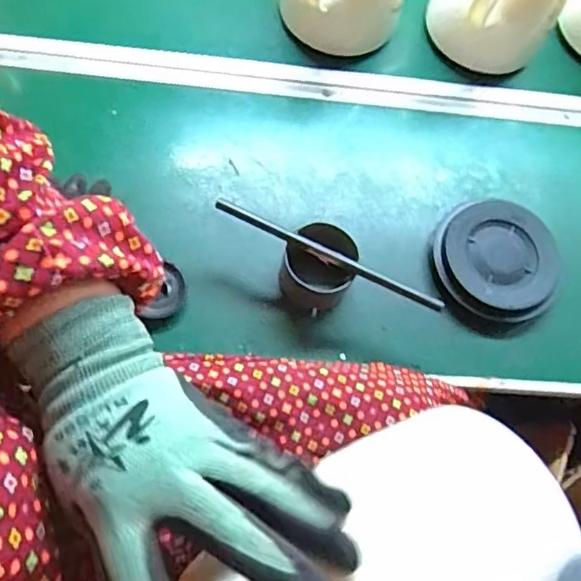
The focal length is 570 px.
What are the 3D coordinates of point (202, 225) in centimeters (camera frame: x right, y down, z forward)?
(-9.6, -7.0, 61.6)

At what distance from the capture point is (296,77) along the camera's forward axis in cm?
69.4

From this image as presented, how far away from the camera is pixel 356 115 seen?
686 mm

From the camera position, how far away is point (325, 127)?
2.202 feet

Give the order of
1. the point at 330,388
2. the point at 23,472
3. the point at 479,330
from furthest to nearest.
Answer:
the point at 479,330
the point at 330,388
the point at 23,472

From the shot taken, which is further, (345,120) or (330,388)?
(345,120)

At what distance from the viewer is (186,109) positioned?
661 millimetres

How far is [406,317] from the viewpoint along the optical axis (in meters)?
0.597

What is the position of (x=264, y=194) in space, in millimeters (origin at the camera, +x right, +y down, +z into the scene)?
(-29, -107, 632)

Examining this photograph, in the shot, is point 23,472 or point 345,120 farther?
point 345,120

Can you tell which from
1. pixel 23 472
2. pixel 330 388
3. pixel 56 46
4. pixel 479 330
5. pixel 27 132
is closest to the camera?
pixel 23 472

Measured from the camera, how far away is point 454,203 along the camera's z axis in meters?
0.652

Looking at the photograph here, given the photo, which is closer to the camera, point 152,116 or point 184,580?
point 184,580

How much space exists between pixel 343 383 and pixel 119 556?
26.1cm

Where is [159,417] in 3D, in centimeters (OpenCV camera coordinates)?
(-6.3, 6.1, 27.3)

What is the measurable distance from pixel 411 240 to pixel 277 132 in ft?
0.656

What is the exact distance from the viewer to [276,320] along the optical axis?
588mm

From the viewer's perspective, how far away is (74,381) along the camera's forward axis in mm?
283

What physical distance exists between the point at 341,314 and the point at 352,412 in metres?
0.151

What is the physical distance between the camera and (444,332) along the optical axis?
1.960 feet

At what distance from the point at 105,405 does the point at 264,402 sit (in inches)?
7.43

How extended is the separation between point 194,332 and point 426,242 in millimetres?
272

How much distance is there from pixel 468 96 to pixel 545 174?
135mm
